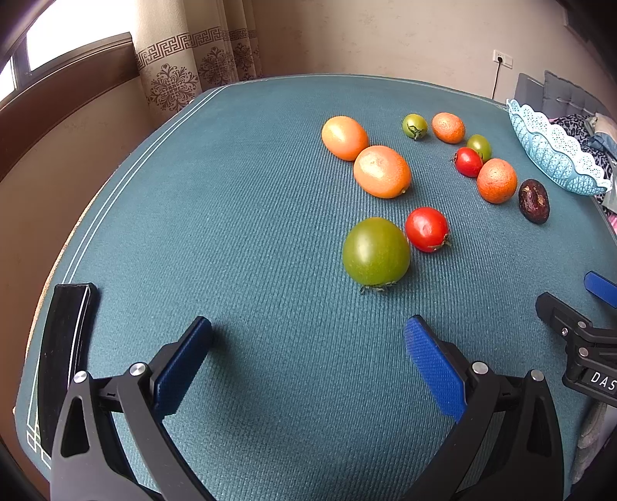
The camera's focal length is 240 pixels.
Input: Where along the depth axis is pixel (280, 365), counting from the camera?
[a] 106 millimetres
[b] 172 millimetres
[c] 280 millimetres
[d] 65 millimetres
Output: [a]
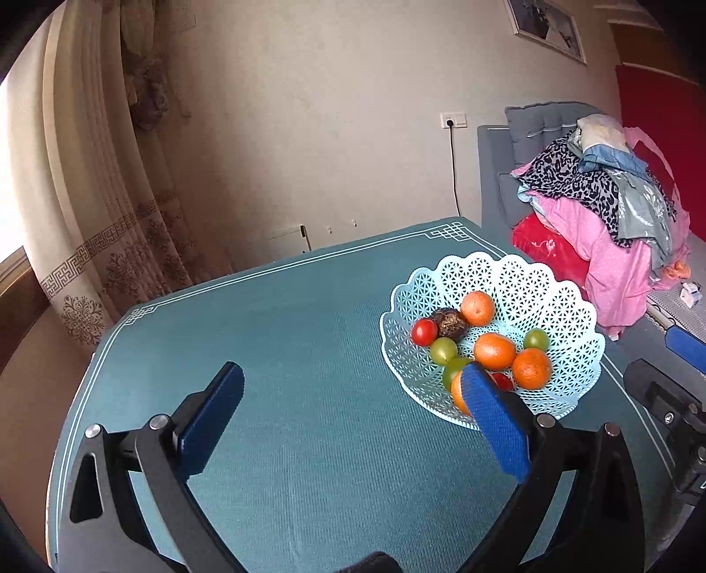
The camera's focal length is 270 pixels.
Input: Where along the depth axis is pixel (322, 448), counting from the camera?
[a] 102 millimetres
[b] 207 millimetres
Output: [b]
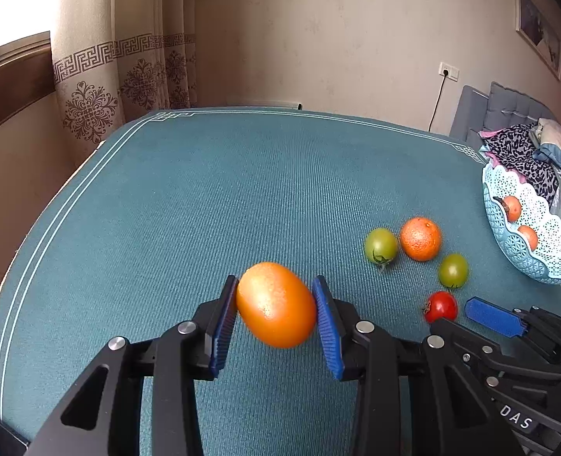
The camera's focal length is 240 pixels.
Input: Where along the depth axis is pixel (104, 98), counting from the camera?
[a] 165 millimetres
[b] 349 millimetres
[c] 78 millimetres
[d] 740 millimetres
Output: [b]
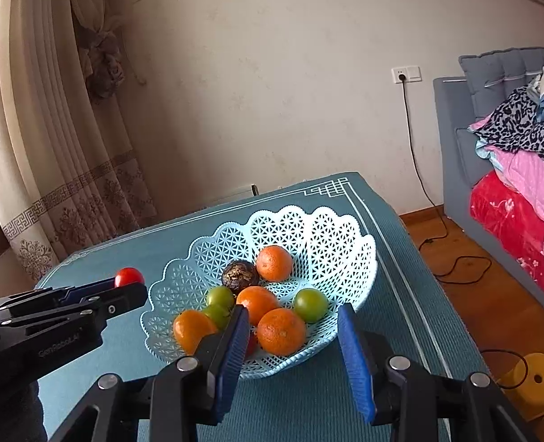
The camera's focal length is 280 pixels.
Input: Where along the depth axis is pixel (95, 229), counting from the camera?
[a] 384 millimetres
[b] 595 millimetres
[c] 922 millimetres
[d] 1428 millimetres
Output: [c]
